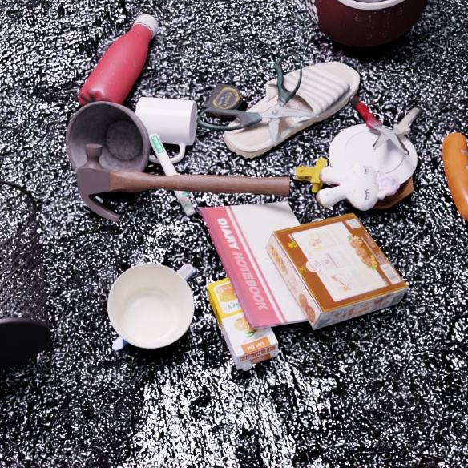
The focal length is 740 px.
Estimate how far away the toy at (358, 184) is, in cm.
109.8
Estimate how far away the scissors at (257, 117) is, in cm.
122.6
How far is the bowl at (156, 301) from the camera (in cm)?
100.4
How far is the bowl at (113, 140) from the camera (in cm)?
118.2
